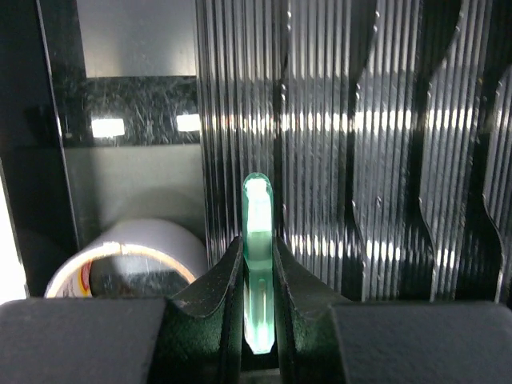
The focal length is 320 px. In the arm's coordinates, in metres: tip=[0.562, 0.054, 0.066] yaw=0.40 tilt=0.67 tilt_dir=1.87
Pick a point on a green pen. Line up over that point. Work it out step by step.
Green pen: pixel (258, 232)
Where the gripper would land: (259, 234)
Offset right in the image ≈ -0.002 m
Offset up in the image ≈ 0.006 m
Image right, in the arm's axes = (cos(yaw), sin(yaw)) = (cos(0.40), sin(0.40)) = (0.921, 0.389)
Image up, in the arm's axes = (-sin(yaw), cos(yaw)) = (-0.389, 0.921)
Move = offset right × image right + offset up × image up = -0.002 × (0.921, 0.389) + 0.006 × (-0.389, 0.921) = (-0.004, 0.005) m
New position = tip + move = (0.562, 0.054) + (-0.004, 0.005) = (0.558, 0.059) m
Distance to move = √((-0.004)² + 0.005²) = 0.006 m
Lined up before moving (within 0.02 m)? 0.006 < 0.02, so yes
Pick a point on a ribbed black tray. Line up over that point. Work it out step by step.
Ribbed black tray: pixel (384, 160)
Where the gripper would land: (259, 234)
Offset right in the image ≈ 0.079 m
Offset up in the image ≈ 0.031 m
Image right, in the arm's axes = (cos(yaw), sin(yaw)) = (cos(0.40), sin(0.40)) = (0.921, 0.389)
Image up, in the arm's axes = (-sin(yaw), cos(yaw)) = (-0.389, 0.921)
Move = offset right × image right + offset up × image up = 0.079 × (0.921, 0.389) + 0.031 × (-0.389, 0.921) = (0.061, 0.059) m
New position = tip + move = (0.562, 0.054) + (0.061, 0.059) = (0.623, 0.113) m
Distance to move = √(0.061² + 0.059²) = 0.085 m
Lined up before moving (within 0.02 m)? 0.085 ≥ 0.02, so no
